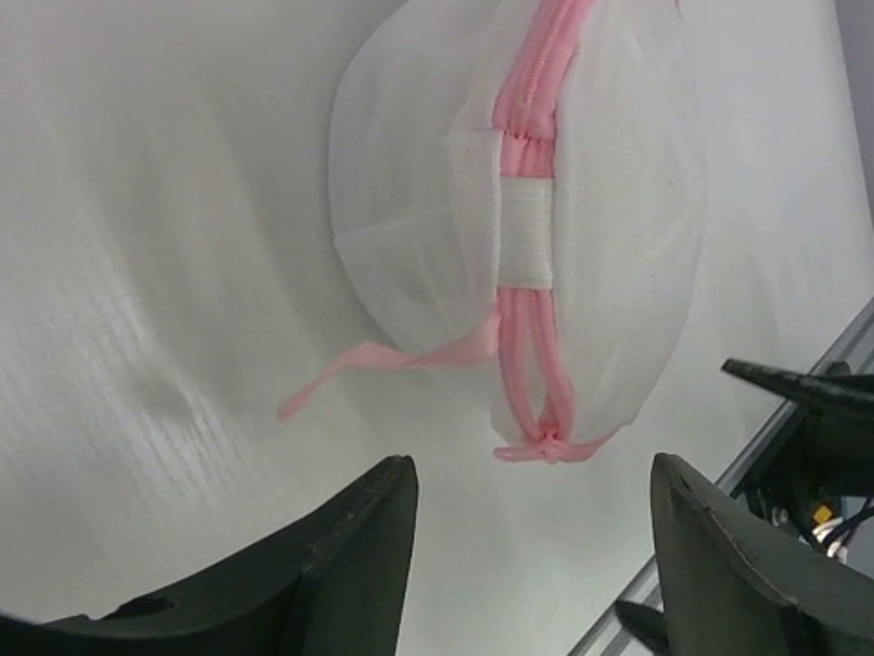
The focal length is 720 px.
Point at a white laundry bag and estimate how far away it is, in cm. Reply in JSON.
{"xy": [519, 160], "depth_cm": 15.5}
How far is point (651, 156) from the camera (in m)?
0.188
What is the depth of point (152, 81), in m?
0.195
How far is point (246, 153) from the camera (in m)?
0.216
